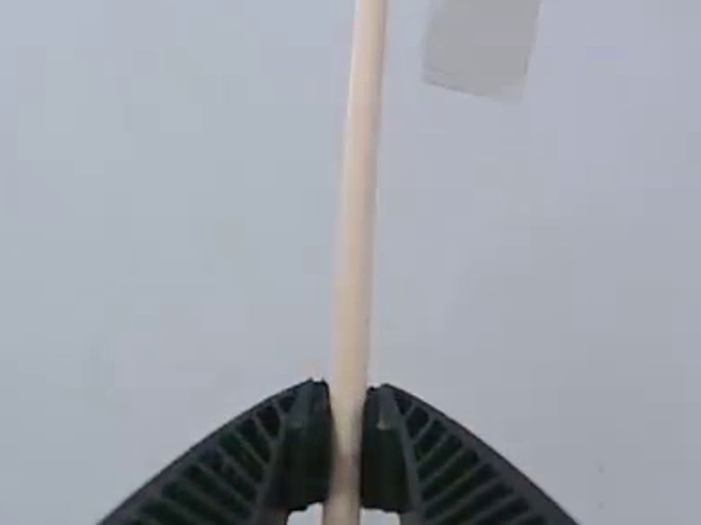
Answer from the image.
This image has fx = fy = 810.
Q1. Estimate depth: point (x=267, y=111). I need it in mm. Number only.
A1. 448

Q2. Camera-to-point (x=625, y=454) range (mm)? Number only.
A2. 426

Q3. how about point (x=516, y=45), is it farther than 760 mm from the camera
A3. no

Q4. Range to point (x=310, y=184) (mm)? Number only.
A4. 446

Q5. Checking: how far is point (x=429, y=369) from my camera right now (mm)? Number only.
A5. 443

